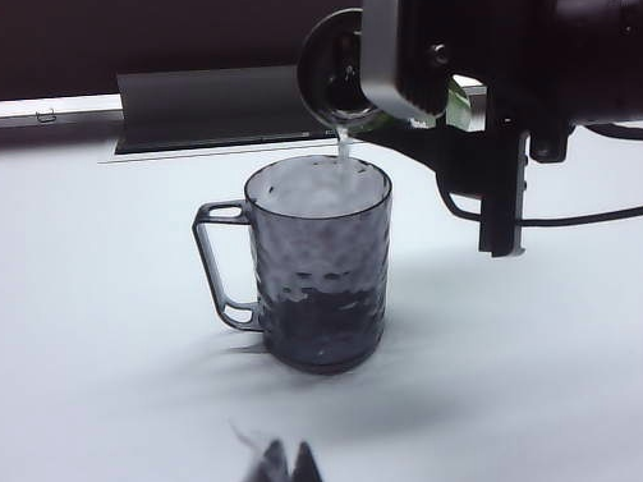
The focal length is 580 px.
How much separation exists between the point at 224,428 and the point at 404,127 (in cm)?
17.0

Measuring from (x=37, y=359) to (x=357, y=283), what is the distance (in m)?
0.188

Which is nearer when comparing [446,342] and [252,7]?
[446,342]

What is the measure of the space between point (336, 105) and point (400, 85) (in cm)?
9.2

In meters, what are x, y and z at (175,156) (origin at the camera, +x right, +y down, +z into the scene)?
(-0.143, -0.083, 0.576)

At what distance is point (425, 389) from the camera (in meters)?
0.306

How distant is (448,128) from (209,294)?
0.653 ft

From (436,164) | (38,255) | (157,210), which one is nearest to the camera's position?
(436,164)

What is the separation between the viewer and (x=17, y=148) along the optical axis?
1.961 feet

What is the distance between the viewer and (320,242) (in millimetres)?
275

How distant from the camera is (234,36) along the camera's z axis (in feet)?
2.107

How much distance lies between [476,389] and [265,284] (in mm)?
124

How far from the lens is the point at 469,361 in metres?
0.323

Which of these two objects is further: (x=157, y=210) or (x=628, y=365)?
(x=157, y=210)

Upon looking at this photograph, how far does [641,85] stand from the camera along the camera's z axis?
0.214m

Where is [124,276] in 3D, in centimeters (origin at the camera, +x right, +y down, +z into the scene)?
(-13.4, 2.4, 40.3)

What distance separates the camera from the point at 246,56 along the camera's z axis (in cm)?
65.6

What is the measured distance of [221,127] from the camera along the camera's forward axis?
0.631 metres

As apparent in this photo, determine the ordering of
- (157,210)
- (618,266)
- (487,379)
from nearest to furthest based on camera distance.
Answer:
(487,379)
(618,266)
(157,210)

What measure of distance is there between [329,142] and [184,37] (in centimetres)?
20.0

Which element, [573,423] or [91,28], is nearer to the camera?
[573,423]

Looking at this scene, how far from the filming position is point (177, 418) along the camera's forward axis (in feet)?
0.969

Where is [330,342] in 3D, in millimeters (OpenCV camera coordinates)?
(5, 54, 309)
